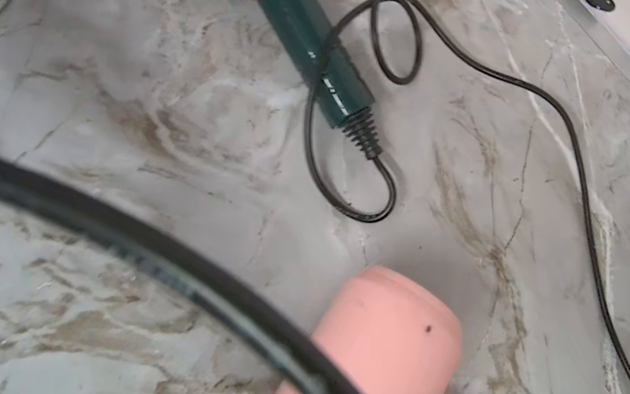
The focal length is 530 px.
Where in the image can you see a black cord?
[102,207]

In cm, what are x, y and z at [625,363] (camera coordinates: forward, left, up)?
(33.5, -21.5, -10.8)

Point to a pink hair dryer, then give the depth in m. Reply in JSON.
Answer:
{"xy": [377, 377], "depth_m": 0.250}

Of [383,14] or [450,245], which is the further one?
[383,14]

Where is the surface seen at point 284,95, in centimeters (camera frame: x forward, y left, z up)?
(34.9, 1.6, 6.2)

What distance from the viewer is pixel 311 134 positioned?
324 mm

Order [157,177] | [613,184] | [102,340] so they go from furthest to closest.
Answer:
[613,184], [157,177], [102,340]

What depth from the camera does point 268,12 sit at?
333 millimetres

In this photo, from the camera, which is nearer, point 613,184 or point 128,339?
point 128,339

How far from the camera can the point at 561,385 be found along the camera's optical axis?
33.1cm

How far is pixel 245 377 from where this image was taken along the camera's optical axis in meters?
0.310

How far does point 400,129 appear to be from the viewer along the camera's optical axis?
1.167 ft

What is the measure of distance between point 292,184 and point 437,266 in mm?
105

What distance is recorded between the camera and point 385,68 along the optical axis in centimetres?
35.8

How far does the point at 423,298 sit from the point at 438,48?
0.628 ft

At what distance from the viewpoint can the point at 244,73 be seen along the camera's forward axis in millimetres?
349

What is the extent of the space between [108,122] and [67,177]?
34 mm

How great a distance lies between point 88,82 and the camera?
0.334 metres

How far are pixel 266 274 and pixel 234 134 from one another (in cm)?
8.2
